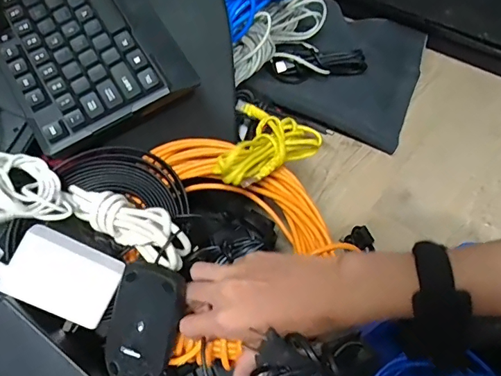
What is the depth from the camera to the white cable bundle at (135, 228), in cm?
40.6
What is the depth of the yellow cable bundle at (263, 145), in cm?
48.1
